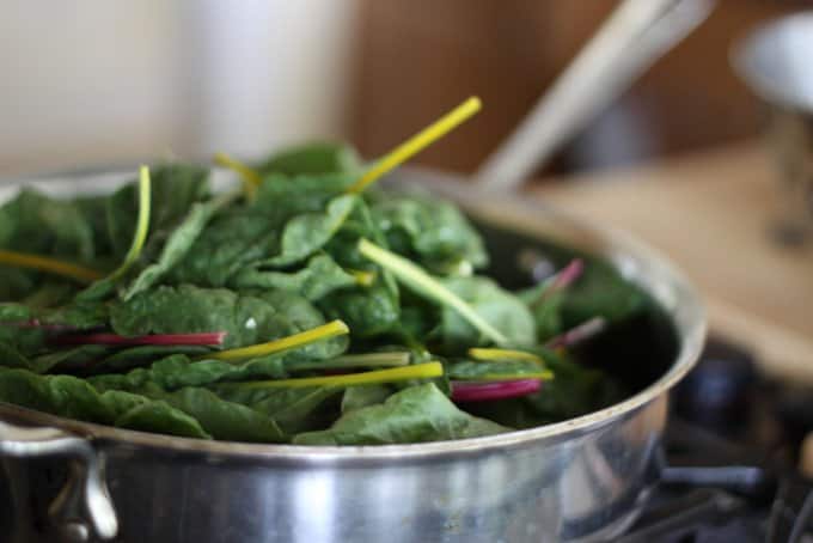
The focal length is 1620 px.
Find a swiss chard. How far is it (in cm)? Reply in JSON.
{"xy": [404, 421], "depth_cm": 57.8}
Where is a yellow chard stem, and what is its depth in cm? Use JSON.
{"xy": [352, 377], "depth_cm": 59.7}
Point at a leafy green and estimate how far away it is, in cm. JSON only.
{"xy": [218, 316], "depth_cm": 59.8}
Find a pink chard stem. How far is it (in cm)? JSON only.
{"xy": [493, 390], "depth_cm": 62.3}
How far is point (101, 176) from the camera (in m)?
0.786
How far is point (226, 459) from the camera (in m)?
0.532
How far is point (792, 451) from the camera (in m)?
0.771
